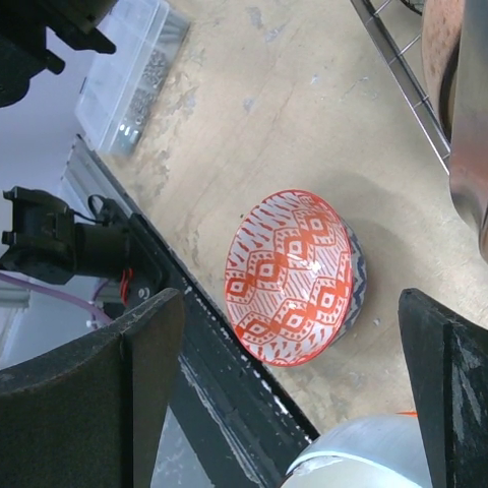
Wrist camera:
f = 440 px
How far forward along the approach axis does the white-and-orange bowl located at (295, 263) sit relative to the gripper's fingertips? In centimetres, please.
12.8 cm

